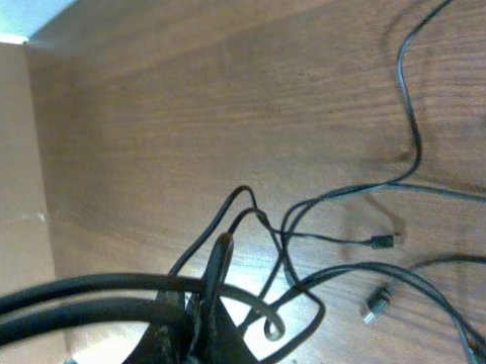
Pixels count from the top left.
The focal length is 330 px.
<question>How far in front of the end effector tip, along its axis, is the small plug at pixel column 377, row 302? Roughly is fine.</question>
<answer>0.14 m</answer>
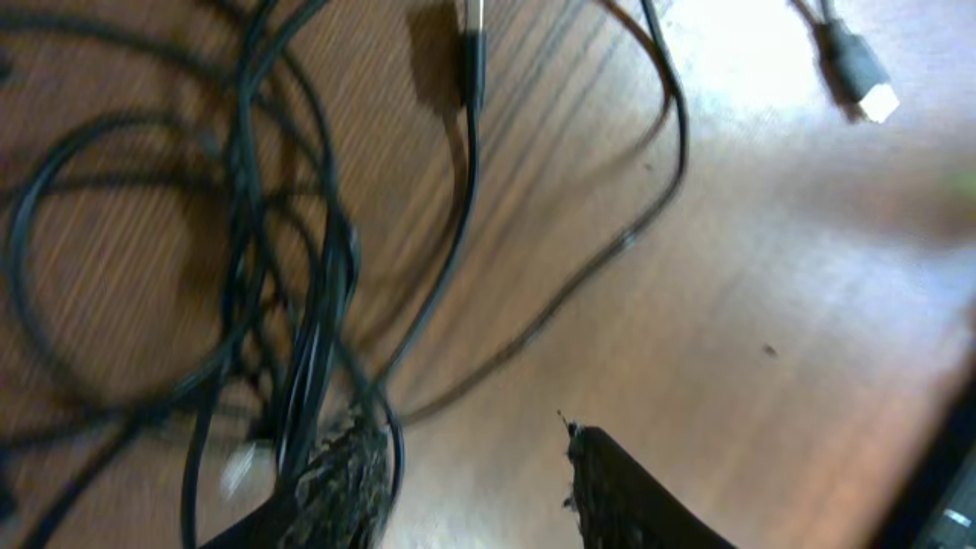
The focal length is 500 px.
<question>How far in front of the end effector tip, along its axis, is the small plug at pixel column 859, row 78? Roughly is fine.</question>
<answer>0.16 m</answer>
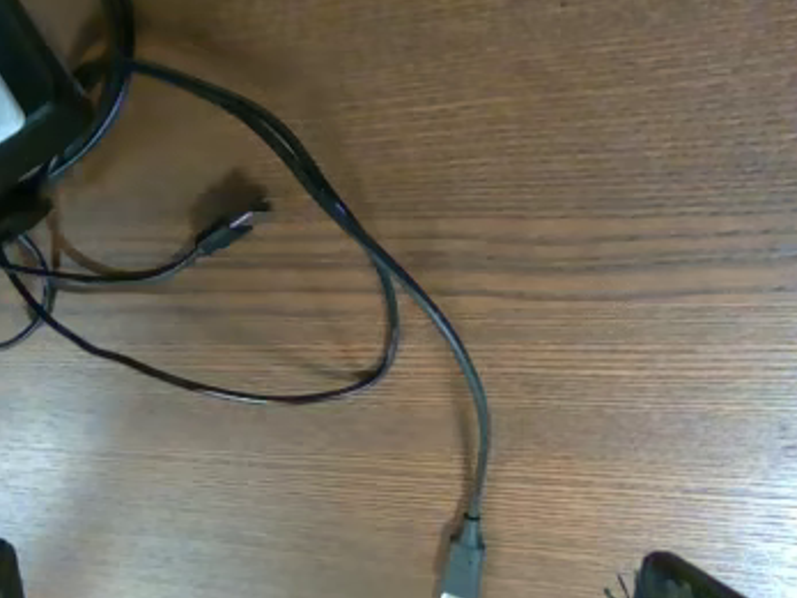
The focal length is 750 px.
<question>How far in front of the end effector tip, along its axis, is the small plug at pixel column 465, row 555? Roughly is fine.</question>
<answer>0.16 m</answer>
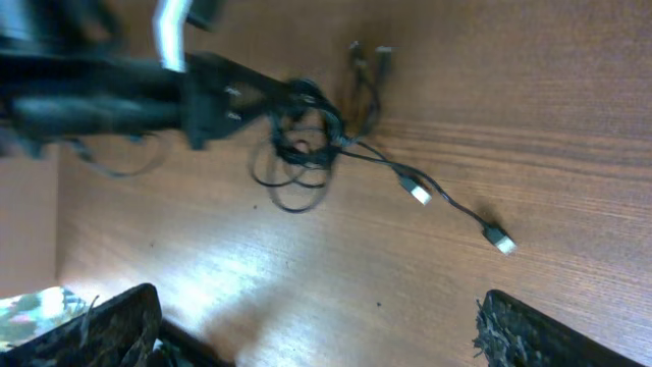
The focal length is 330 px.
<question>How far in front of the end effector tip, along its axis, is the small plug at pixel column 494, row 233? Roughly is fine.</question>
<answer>0.16 m</answer>
